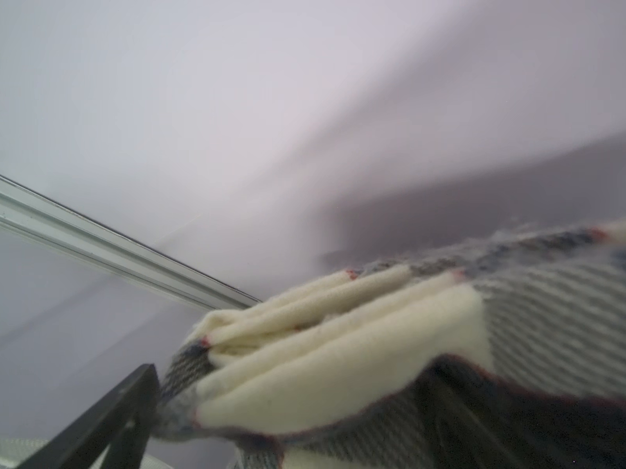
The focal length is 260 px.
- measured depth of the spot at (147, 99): 15.2 cm.
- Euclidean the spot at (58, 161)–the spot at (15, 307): 13.7 cm.
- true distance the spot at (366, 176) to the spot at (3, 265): 33.7 cm.
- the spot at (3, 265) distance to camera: 22.5 cm.
